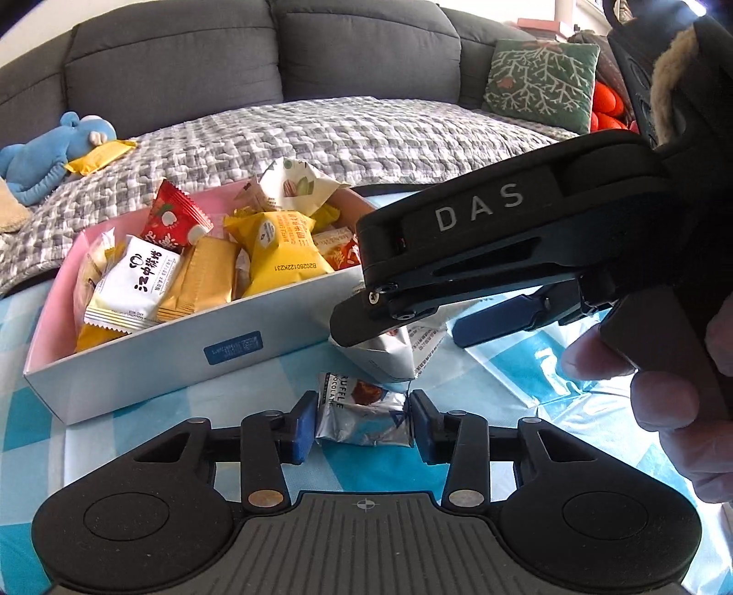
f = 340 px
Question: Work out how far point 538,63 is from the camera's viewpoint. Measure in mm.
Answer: I'd say 756 mm.

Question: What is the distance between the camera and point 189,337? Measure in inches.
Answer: The depth is 6.0 in.

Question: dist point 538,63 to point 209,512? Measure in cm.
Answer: It comes to 123.3 cm.

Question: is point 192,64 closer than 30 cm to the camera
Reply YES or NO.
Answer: NO

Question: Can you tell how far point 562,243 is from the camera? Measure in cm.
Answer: About 7.4 cm.

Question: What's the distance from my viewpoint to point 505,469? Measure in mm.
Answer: Its depth is about 138 mm.

